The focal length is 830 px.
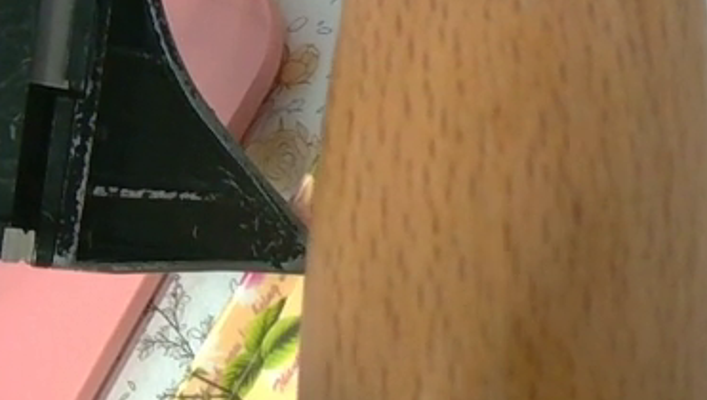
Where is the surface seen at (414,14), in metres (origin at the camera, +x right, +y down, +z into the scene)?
(0.005, -0.014, 0.062)

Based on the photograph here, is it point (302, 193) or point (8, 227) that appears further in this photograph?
point (302, 193)

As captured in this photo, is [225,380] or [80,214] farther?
[225,380]

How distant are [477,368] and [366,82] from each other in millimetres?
24

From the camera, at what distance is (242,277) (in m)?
0.321

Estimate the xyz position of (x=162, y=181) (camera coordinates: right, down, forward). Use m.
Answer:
(-0.054, -0.005, 0.261)

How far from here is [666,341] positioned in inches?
2.02

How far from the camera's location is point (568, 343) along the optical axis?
0.164 feet

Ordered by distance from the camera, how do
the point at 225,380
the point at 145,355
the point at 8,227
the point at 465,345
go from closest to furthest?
the point at 465,345, the point at 8,227, the point at 225,380, the point at 145,355

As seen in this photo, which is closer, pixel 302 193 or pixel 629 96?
pixel 629 96

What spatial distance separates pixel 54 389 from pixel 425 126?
1.097ft

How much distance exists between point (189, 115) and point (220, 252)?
0.147ft

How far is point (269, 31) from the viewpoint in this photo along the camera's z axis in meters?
0.340

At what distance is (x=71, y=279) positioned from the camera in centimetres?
37.4

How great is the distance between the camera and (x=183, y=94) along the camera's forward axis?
0.845ft

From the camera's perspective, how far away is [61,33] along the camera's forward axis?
9.11 inches

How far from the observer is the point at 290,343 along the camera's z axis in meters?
0.295

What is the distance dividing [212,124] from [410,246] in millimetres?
216

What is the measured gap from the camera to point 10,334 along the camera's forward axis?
1.263 feet

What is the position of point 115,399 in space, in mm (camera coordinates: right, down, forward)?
(-90, 78, 341)

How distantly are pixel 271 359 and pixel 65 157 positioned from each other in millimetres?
99

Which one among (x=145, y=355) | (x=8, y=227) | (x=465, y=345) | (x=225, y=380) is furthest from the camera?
(x=145, y=355)

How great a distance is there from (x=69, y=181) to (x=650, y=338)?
8.37 inches
